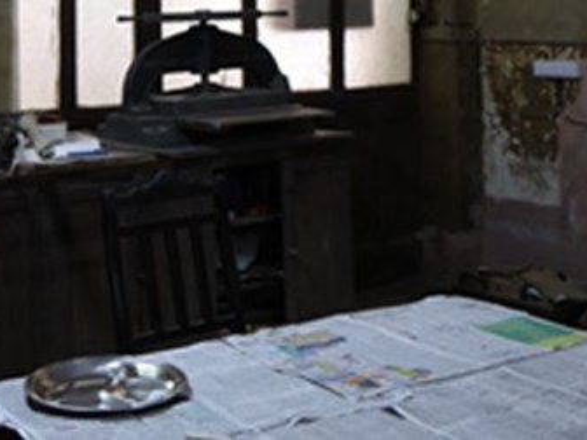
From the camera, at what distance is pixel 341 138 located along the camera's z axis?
555 centimetres

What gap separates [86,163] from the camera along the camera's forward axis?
4867 millimetres

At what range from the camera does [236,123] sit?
16.8ft

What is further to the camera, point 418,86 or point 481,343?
point 418,86

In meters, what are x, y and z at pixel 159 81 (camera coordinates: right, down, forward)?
(-0.49, -0.50, 5.41)

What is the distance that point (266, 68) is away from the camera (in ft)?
18.2

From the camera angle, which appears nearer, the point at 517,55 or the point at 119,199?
the point at 119,199

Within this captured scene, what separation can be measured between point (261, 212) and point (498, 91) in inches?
74.9

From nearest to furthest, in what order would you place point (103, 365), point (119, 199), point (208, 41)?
1. point (103, 365)
2. point (119, 199)
3. point (208, 41)

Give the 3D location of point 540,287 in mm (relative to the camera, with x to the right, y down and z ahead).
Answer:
(1057, 287, 6364)

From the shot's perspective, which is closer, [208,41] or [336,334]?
[336,334]

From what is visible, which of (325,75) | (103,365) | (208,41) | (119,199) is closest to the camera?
(103,365)

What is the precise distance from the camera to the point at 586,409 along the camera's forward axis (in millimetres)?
2942

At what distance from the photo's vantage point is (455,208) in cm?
727

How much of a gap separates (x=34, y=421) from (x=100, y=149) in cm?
228

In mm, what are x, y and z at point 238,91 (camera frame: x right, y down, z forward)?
(-201, -469, 5433)

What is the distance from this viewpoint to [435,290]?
281 inches

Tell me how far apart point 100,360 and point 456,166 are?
416 cm

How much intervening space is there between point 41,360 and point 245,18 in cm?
190

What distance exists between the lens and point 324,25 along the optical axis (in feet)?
21.9

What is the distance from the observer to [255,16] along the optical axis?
594 cm

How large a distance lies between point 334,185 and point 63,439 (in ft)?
9.54

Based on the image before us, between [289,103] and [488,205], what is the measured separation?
1.89 m
